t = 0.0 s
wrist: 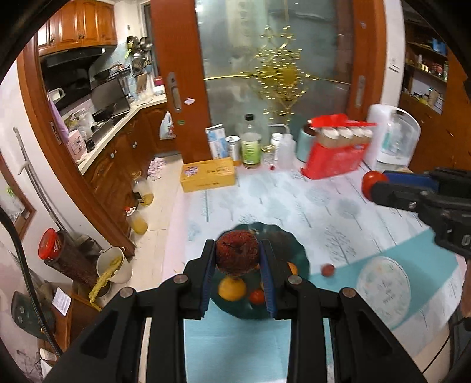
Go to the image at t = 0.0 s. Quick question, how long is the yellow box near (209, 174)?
18.3 cm

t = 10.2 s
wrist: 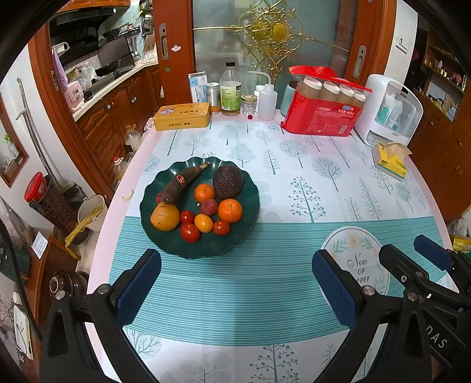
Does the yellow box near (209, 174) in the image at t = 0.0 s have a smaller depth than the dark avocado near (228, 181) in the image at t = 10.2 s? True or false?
false

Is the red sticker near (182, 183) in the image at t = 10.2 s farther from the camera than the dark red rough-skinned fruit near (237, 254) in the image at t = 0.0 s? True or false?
true

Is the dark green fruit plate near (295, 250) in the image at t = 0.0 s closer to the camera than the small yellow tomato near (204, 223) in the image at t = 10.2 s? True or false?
false

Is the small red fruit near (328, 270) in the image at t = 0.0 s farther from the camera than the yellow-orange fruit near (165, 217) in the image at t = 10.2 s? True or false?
true

